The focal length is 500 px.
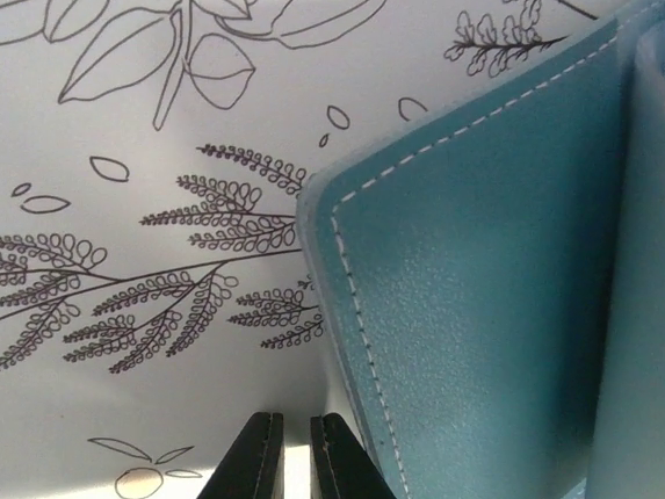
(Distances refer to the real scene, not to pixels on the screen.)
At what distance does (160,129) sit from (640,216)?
7.7 cm

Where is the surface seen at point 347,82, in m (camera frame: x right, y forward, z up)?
(0.002, 0.076, 0.025)

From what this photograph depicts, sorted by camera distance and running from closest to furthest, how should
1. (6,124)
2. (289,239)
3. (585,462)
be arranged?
(6,124)
(289,239)
(585,462)

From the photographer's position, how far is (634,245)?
88 mm

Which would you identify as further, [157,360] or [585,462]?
[585,462]

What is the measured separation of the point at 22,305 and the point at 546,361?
8.8cm

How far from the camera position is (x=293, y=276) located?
8.5 cm

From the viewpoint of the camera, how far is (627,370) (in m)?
0.093

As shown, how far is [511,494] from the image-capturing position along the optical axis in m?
0.102

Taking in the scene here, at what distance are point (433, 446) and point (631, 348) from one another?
0.040 metres

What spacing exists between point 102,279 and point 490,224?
0.058 metres

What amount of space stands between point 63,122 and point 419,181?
0.156 feet

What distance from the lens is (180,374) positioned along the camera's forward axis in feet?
0.275

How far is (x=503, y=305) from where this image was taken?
0.268 ft

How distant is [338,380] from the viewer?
0.316 feet

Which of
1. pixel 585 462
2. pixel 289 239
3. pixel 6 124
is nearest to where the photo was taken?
pixel 6 124

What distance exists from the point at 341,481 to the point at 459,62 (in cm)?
6.5

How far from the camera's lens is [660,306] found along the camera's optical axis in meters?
0.084

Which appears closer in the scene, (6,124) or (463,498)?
(6,124)

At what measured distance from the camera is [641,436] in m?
0.092

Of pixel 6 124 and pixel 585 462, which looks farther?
pixel 585 462

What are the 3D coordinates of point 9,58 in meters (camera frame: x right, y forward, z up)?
(-0.040, 0.059, 0.024)

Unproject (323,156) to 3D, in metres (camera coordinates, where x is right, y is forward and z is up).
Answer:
(-0.002, 0.079, 0.015)
